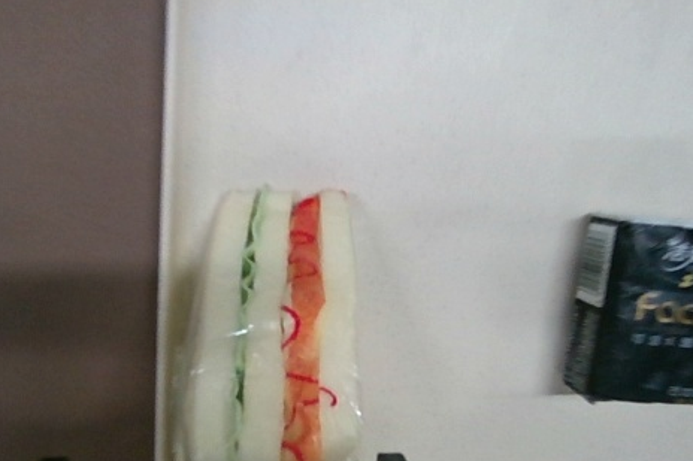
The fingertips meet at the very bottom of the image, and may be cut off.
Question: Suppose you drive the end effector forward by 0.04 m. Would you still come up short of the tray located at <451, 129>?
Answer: Yes

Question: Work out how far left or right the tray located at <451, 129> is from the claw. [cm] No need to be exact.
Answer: Right: 7 cm

